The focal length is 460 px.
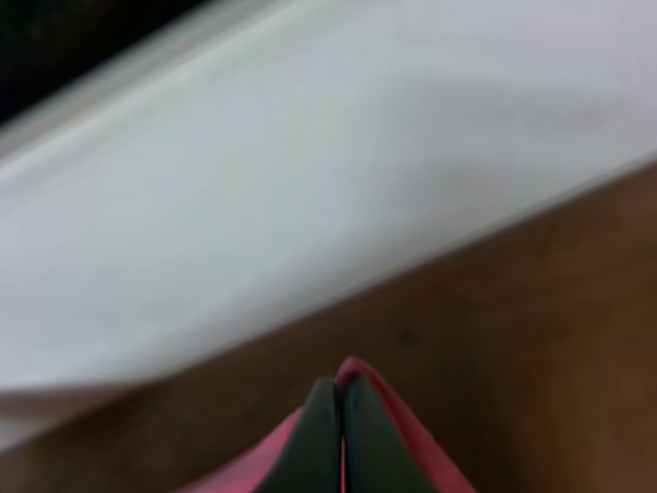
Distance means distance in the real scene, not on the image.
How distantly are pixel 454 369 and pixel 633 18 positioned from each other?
37.7cm

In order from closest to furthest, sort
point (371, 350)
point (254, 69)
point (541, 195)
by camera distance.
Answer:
point (254, 69), point (541, 195), point (371, 350)

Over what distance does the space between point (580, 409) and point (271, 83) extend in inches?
16.61

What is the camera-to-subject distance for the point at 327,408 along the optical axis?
3.03 inches

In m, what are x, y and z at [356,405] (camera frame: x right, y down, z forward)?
(0.005, 0.027, 0.077)

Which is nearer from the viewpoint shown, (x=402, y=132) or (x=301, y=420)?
(x=301, y=420)

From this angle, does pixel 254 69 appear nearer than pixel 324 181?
Yes

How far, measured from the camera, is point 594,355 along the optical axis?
0.463 m

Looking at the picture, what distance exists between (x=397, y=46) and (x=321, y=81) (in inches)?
2.50

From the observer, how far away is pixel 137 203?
0.403m

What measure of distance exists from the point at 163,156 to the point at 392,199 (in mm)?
225

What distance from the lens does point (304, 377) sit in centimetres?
58.8

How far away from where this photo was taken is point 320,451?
0.064m

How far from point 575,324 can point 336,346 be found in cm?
28.2

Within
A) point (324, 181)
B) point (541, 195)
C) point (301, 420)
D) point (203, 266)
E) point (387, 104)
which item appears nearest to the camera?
point (301, 420)

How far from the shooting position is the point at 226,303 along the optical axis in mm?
541

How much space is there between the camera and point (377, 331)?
1.903ft

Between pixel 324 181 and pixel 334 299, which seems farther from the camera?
pixel 334 299

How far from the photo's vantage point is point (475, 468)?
1.488 ft

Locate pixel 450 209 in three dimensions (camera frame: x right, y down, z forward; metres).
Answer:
(0.136, -0.041, 0.503)

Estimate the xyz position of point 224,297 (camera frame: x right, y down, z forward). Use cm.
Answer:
(-12.0, 5.9, 53.0)

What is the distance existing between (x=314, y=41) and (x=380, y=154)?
0.123m

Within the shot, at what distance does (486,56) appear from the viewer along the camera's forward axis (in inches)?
14.42
